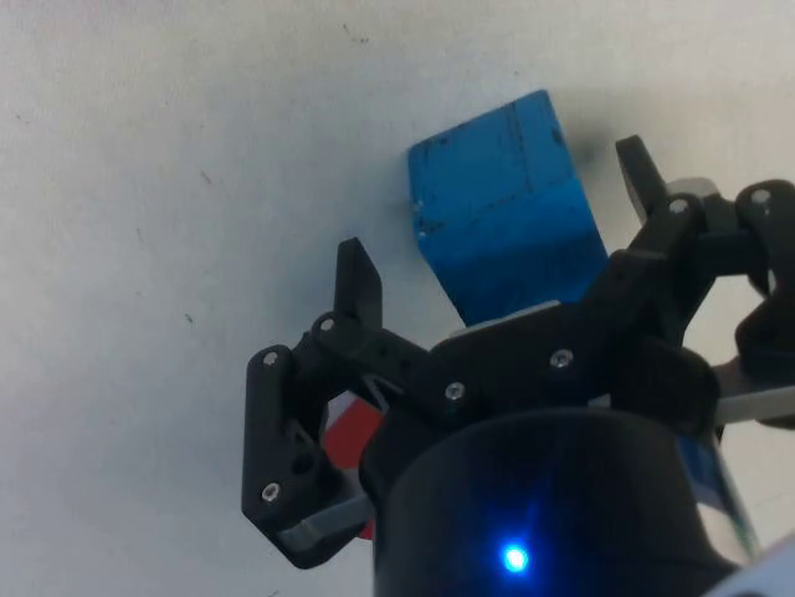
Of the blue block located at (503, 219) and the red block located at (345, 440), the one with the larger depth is the red block.
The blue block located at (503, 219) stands 2.1 inches high.
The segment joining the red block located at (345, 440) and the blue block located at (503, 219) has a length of 6.3 inches.
